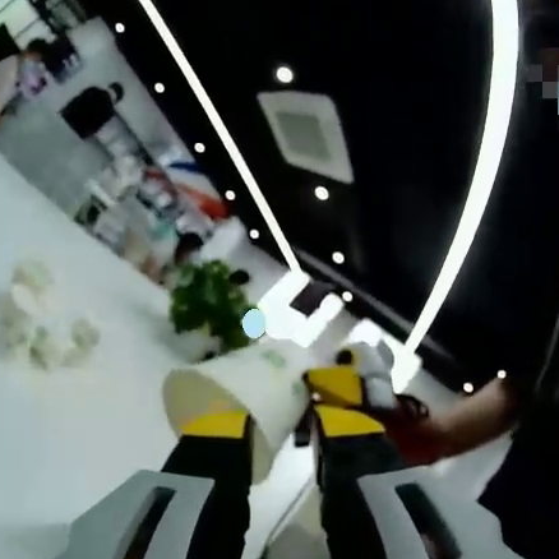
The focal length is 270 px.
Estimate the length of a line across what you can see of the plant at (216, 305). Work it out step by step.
Actual size ≈ 24.5 cm
Opposite edges: (171, 304), (252, 307)
Size in pixels = √((252 - 171)² + (307 - 304)²) = 81 px
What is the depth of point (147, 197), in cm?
440.0
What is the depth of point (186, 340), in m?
0.796
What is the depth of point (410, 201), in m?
2.367
